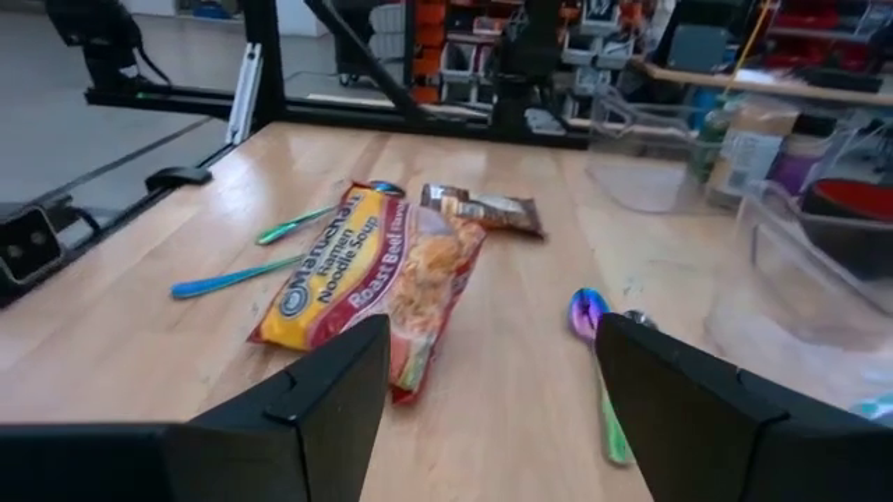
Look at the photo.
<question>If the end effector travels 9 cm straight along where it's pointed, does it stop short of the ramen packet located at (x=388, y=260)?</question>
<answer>Yep</answer>
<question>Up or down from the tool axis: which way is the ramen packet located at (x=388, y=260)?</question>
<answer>down</answer>
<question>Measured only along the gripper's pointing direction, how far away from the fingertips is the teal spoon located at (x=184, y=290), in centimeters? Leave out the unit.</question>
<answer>19.2</answer>
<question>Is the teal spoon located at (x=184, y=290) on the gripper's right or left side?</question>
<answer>left</answer>
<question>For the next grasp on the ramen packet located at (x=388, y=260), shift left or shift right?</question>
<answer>left</answer>
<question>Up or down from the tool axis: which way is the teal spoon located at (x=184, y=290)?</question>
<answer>down</answer>
